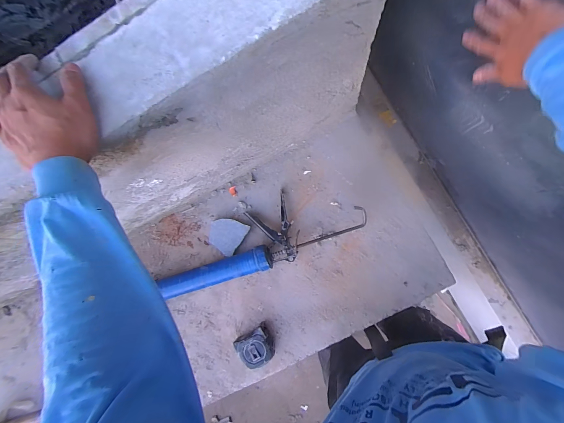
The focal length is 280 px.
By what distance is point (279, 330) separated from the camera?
2.221ft

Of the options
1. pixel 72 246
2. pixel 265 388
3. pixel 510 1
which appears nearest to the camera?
pixel 72 246

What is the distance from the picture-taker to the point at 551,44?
0.354m

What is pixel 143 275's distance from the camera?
0.929 ft

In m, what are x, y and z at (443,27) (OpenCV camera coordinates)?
(0.341, -0.390, 0.589)

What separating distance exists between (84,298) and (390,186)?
1.989 feet

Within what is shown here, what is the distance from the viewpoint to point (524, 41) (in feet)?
1.301

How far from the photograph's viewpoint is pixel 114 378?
0.242m

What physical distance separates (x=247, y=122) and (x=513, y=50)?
0.421 metres

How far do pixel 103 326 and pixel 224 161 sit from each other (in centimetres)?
39.4

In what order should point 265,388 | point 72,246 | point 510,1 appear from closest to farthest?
point 72,246, point 510,1, point 265,388

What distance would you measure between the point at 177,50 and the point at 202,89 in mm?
46

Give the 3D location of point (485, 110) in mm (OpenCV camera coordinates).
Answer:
(442, -219, 605)

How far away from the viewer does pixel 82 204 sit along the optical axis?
276 mm

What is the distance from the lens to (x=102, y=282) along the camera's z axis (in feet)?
0.871

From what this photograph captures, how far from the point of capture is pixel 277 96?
0.443 m

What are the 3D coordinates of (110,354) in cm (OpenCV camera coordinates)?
(-15.3, 12.7, 24.8)

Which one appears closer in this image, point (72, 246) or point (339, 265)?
point (72, 246)

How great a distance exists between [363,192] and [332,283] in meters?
0.229

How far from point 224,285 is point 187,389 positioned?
42.7 centimetres

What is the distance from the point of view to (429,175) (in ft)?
3.272

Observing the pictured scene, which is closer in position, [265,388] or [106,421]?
[106,421]

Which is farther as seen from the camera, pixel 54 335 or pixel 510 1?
pixel 510 1
